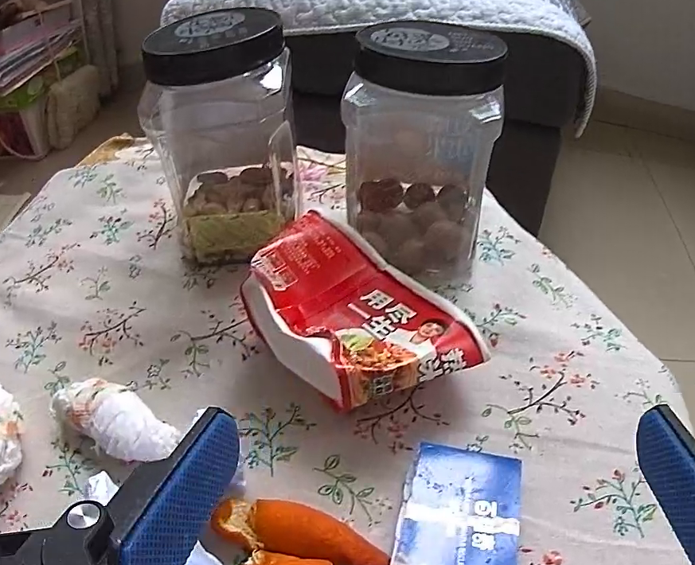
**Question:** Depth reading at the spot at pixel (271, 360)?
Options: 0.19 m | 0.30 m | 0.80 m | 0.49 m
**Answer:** 0.30 m

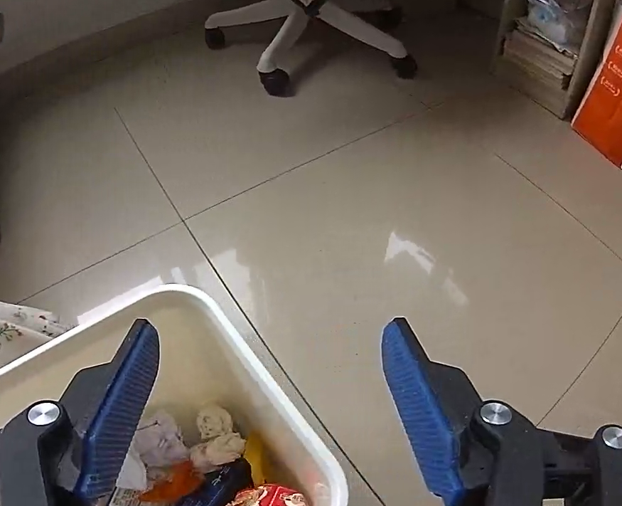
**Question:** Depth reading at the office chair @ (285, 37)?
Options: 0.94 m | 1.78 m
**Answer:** 0.94 m

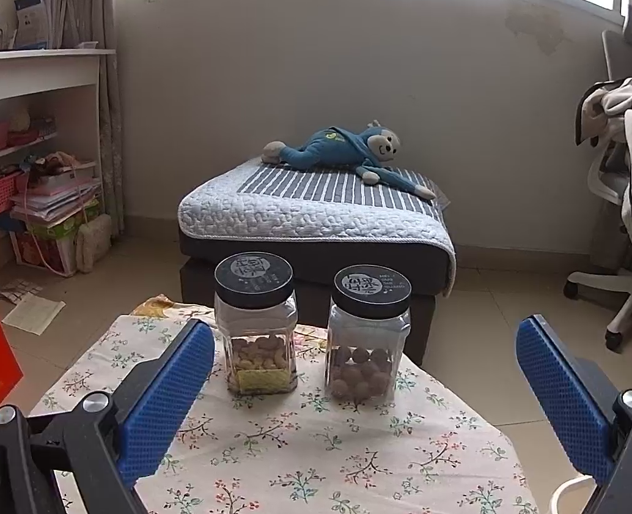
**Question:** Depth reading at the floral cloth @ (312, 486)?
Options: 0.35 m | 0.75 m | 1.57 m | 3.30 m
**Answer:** 0.35 m

